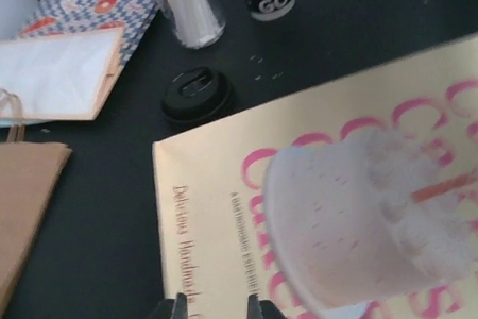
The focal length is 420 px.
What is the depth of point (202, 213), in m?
0.276
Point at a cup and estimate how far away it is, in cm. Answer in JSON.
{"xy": [354, 245], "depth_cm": 23.4}
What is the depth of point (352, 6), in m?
0.515
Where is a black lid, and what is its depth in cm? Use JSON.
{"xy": [198, 96], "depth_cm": 46.8}
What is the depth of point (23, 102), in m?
0.595
